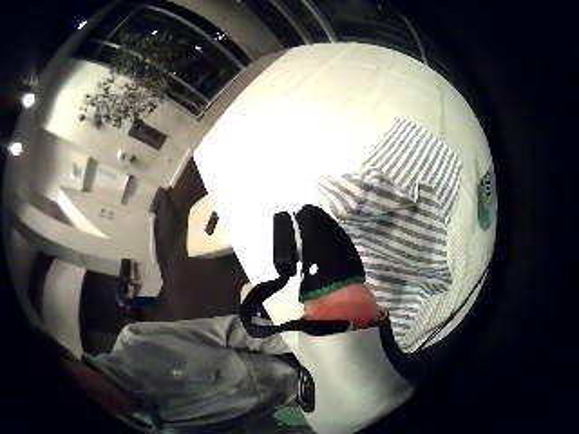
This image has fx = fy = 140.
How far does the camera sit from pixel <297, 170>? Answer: 27.5 centimeters
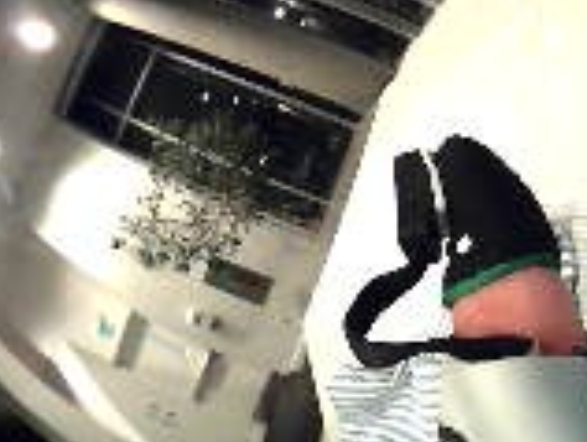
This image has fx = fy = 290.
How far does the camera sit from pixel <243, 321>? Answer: 328.8 centimeters
